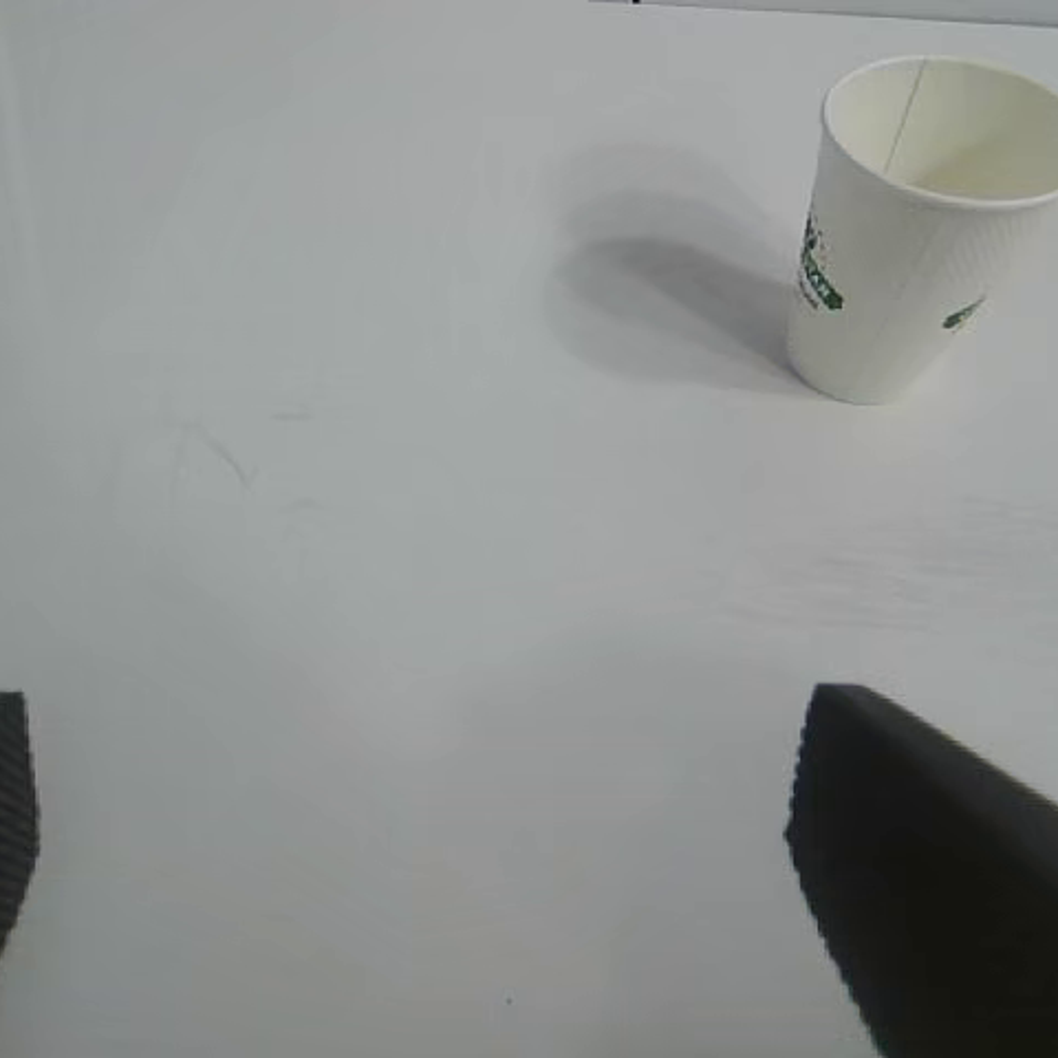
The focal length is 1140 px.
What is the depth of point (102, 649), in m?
0.42
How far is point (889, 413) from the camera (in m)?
0.48
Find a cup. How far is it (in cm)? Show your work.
Position in the image: (926, 219)
Edge pixels: (818, 148), (990, 285)
Size in the image = sqrt((990 - 818)^2 + (285 - 148)^2) = 220 px
Real size ≈ 7.7 cm
Distance = focal length * real size / size in the image = 1140 * 7.7 / 220 = 39.9 cm
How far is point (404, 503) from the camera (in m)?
0.45
